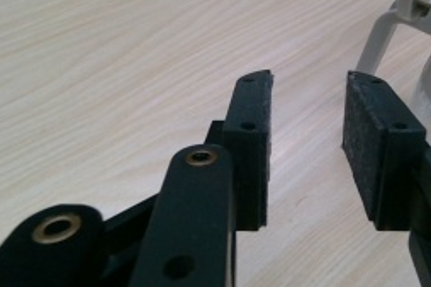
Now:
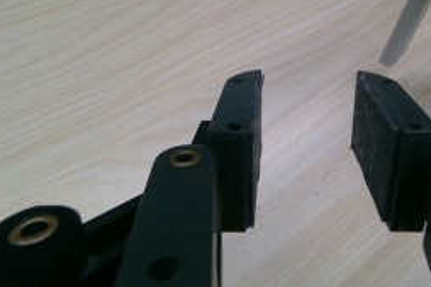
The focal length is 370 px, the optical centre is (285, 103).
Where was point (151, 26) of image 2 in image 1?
[130, 58]
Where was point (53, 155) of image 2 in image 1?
[35, 193]
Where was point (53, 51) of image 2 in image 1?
[33, 88]
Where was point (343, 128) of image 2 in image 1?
[316, 154]
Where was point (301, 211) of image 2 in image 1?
[276, 238]
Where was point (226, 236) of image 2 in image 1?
hidden
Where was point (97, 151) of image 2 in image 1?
[79, 188]
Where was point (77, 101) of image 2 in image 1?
[58, 137]
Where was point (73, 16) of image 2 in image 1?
[53, 50]
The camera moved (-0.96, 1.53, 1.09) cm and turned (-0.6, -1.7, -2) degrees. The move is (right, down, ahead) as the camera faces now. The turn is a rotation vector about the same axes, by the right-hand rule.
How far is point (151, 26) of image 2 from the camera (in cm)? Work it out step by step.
Match in image 1: (130, 58)
Lens distortion: small
With the camera's turn undone = (130, 58) rotated by (0.6, 1.7, 2) degrees = (144, 49)
Parallax in y = 49 - 26 = 23 px
Pixels from centre = 49 - 103 = -54 px
Depth = (focal length × move down - pixels from centre × move ahead) / parallax = (370 × 1.53 - (-54) × 1.09) / 23 = (566.1 - (-58.86)) / 23 = 624.96 / 23 = 27.2 cm
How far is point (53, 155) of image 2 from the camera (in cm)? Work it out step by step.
Match in image 1: (35, 193)
Lens distortion: small
With the camera's turn undone = (35, 193) rotated by (0.6, 1.7, 2) degrees = (48, 179)
Parallax in y = 179 - 155 = 24 px
Pixels from centre = 179 - 103 = 76 px
Depth = (focal length × move down - pixels from centre × move ahead) / parallax = (370 × 1.53 - 76 × 1.09) / 24 = (566.1 - 82.84) / 24 = 483.26 / 24 = 20.1 cm
